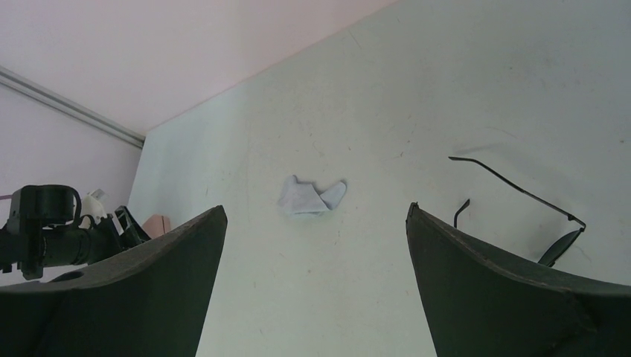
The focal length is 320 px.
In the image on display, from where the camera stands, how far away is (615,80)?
345 millimetres

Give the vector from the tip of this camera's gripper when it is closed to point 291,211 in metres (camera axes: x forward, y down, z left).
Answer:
(0.348, 0.034, 0.040)

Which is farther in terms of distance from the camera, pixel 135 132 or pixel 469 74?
pixel 135 132

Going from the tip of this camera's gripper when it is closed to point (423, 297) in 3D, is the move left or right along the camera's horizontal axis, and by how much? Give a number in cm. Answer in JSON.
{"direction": "right", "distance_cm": 4.3}

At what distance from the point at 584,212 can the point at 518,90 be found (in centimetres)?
16.6

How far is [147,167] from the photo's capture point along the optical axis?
33.64 inches

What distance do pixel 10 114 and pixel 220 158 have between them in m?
0.50

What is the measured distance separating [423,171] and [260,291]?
304 mm

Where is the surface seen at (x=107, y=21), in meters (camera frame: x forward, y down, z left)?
(0.605, -0.301, 0.402)

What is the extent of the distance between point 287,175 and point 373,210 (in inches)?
7.03

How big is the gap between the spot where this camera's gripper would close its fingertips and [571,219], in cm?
30.5

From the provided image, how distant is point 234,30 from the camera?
0.63 metres

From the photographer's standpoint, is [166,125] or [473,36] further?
[166,125]

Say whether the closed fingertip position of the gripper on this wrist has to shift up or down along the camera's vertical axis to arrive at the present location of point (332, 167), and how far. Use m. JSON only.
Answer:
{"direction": "up", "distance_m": 0.034}

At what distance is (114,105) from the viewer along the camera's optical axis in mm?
830

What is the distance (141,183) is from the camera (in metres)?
0.84

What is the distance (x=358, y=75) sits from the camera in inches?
21.99

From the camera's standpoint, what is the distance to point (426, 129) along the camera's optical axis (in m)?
0.45

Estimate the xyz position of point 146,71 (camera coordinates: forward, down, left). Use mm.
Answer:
(723, -243, 391)

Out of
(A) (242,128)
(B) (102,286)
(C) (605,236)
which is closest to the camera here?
(B) (102,286)

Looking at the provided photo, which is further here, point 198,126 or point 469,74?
point 198,126

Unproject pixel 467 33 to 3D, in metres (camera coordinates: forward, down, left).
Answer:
(0.469, -0.214, -0.220)

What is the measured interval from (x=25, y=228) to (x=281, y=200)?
0.36 meters

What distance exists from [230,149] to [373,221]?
1.231ft

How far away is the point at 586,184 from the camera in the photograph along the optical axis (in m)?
0.32

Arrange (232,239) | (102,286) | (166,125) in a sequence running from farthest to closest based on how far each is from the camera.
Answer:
(166,125) → (232,239) → (102,286)

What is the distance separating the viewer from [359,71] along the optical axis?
560mm
